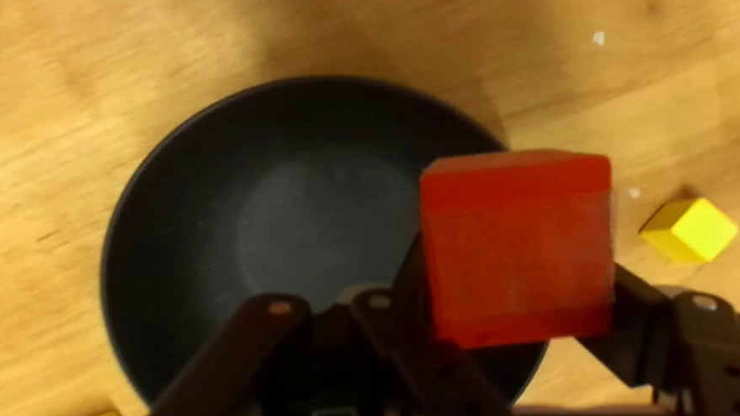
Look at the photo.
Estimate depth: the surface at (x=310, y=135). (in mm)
265 millimetres
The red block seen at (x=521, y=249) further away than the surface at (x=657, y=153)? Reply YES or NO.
NO
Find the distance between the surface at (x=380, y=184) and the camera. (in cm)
28.3 centimetres
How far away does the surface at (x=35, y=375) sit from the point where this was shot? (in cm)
30.8 centimetres
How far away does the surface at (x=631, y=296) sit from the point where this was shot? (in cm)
12.8 centimetres
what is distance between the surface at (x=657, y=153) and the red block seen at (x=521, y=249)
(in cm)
19.9 centimetres
